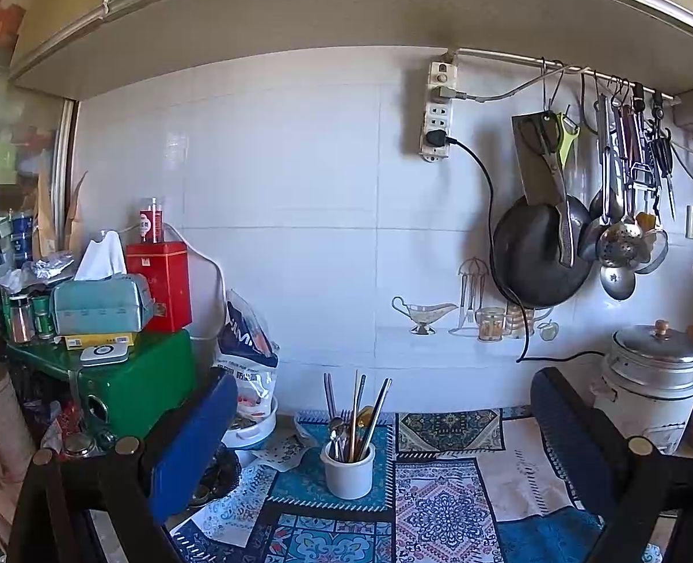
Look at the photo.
From the camera's point of view, which is nearer: the patterned counter mat located at column 441, row 527 or point column 395, row 301? -> the patterned counter mat located at column 441, row 527
Let me know the depth of the green box located at column 136, row 380. No need to be exact. Say it as you would aloud. -> twenty-one inches
Where along the depth axis is the white cup located at column 349, row 471, counting from the camera? No need to be exact. Say it as you would aloud. -> twenty-one inches
the depth at point column 598, row 236? No need to be exact. Say it as you would aloud. -> twenty-two inches
what depth is the steel pot located at column 654, row 375 at
No need to be exact. Say it as you would aloud. -> eighteen inches
dist point column 598, row 236 to the steel pot located at column 654, row 375? No need to be exact. Say it as you would aloud. -> twelve inches
Which is more close to camera, point column 403, row 270 or point column 620, row 471? -> point column 620, row 471
